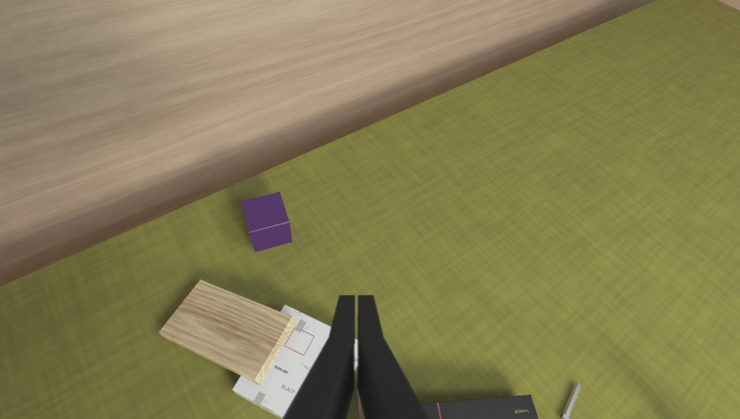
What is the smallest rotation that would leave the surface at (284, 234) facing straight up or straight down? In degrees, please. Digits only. 90
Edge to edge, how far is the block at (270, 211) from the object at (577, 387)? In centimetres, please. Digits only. 29.2
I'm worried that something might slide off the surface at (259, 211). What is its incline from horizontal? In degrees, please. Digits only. 0
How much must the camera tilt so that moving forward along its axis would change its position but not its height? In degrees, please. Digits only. 54
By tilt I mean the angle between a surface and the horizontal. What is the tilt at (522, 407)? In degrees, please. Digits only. 9
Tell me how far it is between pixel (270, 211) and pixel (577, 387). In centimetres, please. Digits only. 32.2
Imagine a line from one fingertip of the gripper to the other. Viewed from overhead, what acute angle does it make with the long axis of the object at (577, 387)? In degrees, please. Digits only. 51
